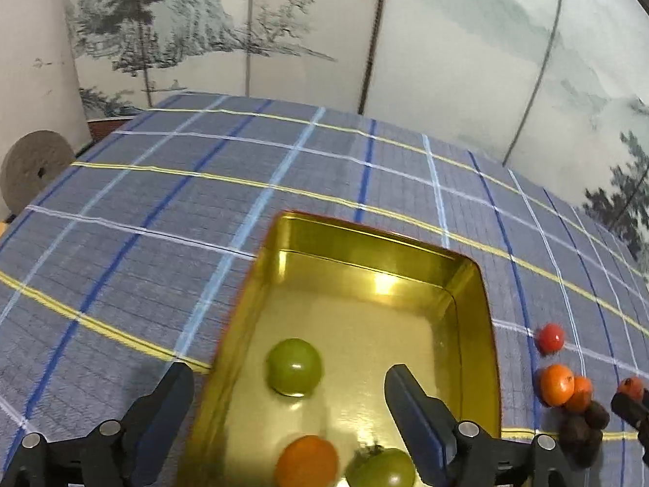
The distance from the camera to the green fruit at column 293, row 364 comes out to 172 mm.
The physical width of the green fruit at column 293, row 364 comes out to 34 mm.
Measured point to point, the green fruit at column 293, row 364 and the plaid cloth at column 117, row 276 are 181 mm apart.
